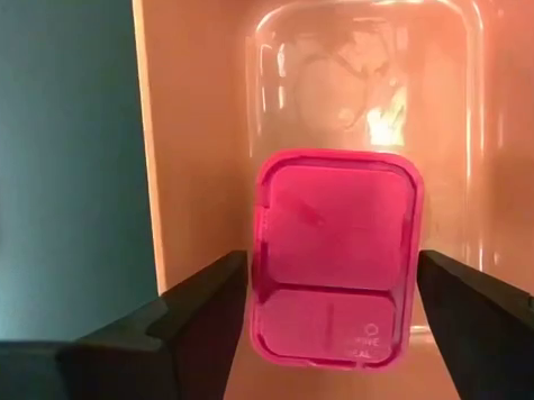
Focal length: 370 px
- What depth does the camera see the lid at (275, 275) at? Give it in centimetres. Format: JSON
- {"result_cm": 10}
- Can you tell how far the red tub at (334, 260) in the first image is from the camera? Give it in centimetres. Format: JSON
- {"result_cm": 10}
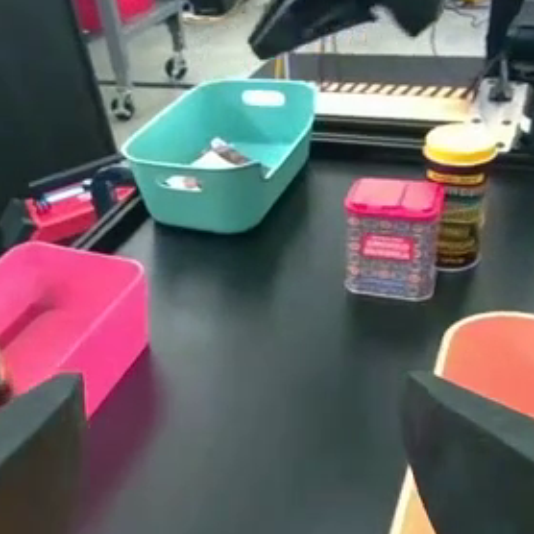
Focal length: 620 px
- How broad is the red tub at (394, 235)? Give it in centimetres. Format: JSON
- {"result_cm": 6}
